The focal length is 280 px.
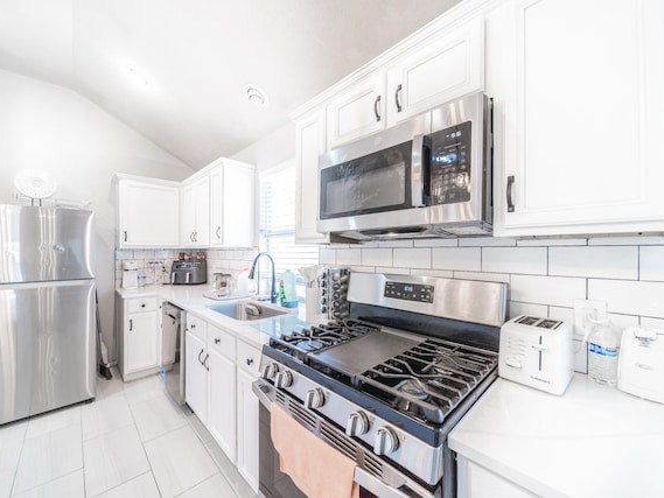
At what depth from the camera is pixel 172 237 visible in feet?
10.8

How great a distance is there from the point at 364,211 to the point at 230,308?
1.63 metres

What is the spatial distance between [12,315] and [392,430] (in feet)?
9.49

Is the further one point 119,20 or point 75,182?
point 75,182

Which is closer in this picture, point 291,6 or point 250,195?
point 291,6

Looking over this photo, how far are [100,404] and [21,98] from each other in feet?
10.1

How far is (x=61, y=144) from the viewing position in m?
2.88

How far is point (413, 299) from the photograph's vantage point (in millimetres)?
1333

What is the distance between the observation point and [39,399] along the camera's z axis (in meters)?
2.14

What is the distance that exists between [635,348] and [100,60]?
12.7 feet

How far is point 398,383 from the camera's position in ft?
2.91

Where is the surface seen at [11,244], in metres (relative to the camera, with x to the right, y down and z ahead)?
(-2.41, -0.04, 2.01)

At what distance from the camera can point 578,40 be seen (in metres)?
0.80

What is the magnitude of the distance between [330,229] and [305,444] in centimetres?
86

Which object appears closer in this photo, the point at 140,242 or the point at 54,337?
the point at 54,337

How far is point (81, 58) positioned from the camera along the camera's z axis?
96.7 inches

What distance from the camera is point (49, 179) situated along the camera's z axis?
237cm

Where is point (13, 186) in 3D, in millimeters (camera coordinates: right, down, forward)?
(-3104, -614, 2605)

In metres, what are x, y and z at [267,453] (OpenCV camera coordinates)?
(-0.28, 0.88, 1.19)

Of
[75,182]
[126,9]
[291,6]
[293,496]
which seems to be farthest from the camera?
[75,182]

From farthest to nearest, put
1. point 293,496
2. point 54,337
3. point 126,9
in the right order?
point 54,337, point 126,9, point 293,496

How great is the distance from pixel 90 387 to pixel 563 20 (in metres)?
3.65

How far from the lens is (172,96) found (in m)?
2.51
